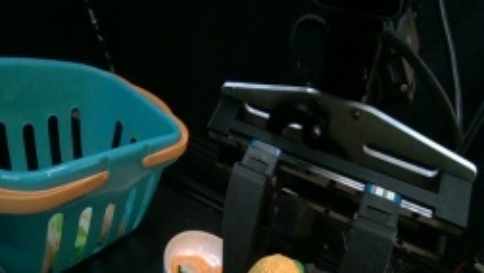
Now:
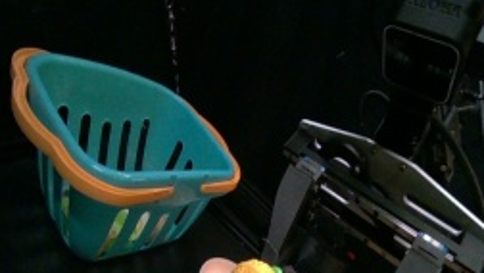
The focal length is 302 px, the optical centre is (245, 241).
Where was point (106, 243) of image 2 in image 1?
[48, 258]
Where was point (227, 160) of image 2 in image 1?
[171, 124]
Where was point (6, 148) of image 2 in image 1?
out of view
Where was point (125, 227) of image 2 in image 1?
[66, 234]
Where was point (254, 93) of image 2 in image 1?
[195, 45]
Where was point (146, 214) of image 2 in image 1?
[87, 210]
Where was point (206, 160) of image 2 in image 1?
[149, 131]
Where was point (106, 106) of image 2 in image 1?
[21, 106]
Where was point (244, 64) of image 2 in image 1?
[178, 16]
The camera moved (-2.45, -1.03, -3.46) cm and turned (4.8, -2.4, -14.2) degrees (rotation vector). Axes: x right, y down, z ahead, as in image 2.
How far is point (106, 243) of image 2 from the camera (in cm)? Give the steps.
Match in image 1: (48, 258)
Lens distortion: small
With the camera's turn undone = (48, 258) rotated by (-4.8, 2.4, 14.2) degrees = (64, 236)
Disparity in x = 64 − 106 = -42 px
Pixels from centre = 64 − 245 = -181 px
Depth = (focal length × move right − pixels from centre × move ahead) ÷ disparity = (302 × (-2.45) − (-181) × (-3.46)) ÷ (-42) = (-739.9 − 626.26) ÷ (-42) = -1366.16 ÷ (-42) = 32.5 cm
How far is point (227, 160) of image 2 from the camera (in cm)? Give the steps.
Match in image 1: (171, 124)
Lens distortion: small, but non-square pixels can throw off triangulation
Estimated depth ≈ 41.1 cm
